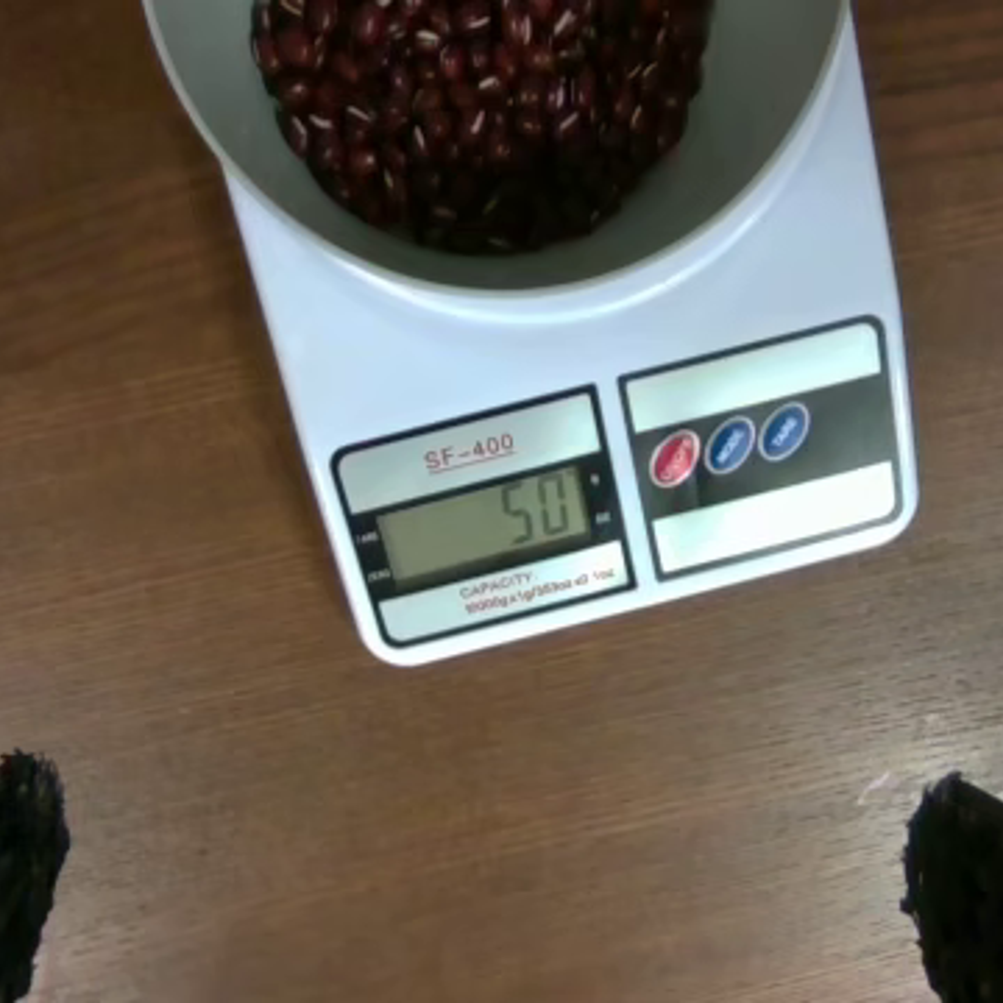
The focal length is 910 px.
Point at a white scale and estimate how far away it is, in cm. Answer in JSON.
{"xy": [597, 455], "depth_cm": 22.9}
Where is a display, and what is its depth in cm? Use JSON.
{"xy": [516, 516], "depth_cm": 23.1}
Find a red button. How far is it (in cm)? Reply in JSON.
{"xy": [678, 455], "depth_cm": 23.1}
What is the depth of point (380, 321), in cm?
21.6
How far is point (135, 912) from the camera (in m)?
0.262
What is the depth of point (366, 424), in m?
0.222
